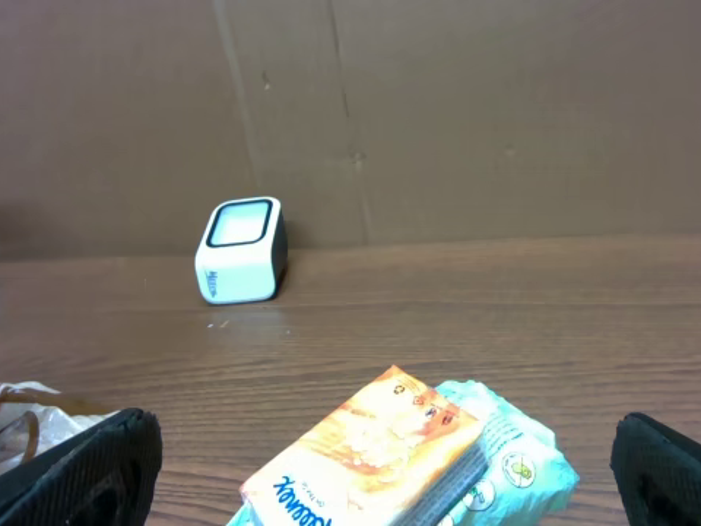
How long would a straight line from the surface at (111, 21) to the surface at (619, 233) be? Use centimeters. 69.2 centimetres
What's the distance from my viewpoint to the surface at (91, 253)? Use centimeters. 81.3 centimetres
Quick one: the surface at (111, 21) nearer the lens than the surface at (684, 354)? Nope
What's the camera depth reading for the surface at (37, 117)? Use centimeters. 71.9 centimetres
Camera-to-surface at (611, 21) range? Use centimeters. 46.7 centimetres
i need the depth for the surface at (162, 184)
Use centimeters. 71.1 centimetres
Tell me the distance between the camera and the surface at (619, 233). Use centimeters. 56.1 centimetres
